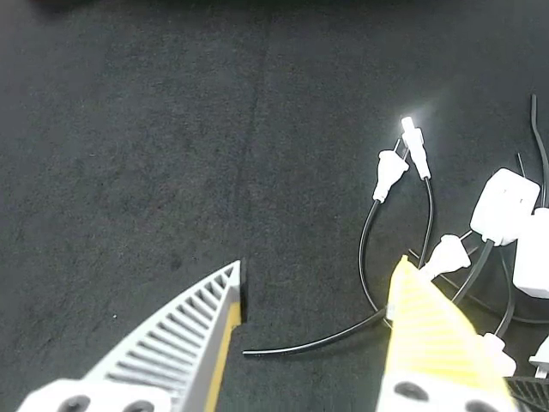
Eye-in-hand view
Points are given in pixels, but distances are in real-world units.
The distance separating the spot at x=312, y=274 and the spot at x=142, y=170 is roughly 15.9 cm.
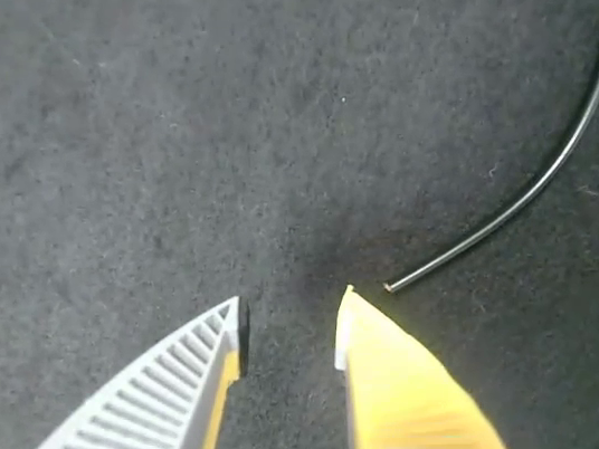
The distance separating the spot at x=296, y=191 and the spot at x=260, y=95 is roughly 2.8 cm.
